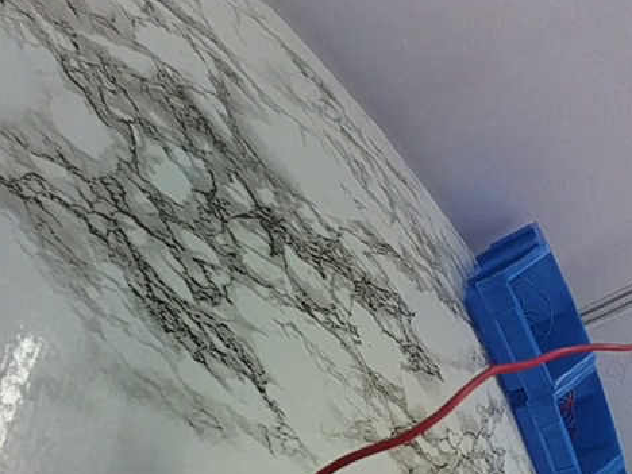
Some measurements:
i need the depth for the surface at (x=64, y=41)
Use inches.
6.5 inches, roughly.
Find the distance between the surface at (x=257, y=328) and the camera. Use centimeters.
18.3 centimeters or so.
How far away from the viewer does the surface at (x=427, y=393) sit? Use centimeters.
Somewhere near 29.4 centimeters.
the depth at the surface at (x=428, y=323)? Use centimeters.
36.0 centimeters.
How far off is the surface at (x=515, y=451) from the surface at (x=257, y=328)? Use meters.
Close to 0.396 meters.
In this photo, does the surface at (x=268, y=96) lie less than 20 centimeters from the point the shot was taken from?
no
